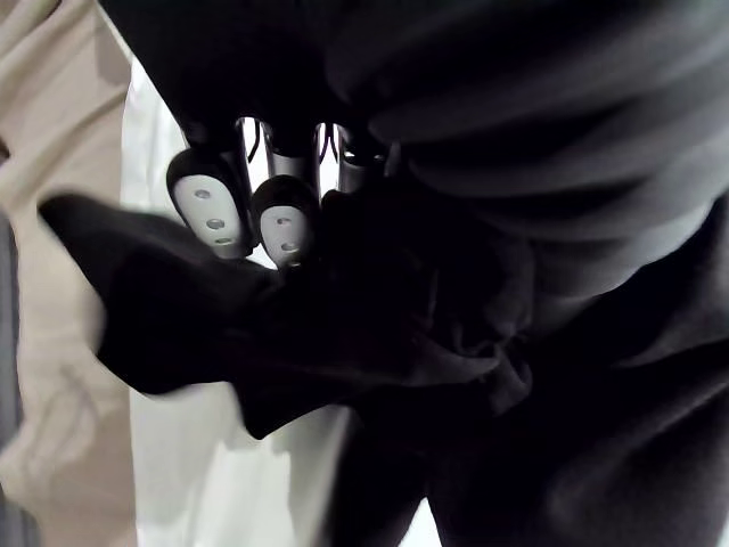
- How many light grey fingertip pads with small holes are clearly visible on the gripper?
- Two light grey fingertip pads are clearly visible.
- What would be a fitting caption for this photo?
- A robot gripper holds dark, crumpled fabric above a white and beige surface.
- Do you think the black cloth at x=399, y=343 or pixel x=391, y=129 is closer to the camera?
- pixel x=391, y=129
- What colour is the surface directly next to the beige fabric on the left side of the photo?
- The beige fabric is next to a white surface.
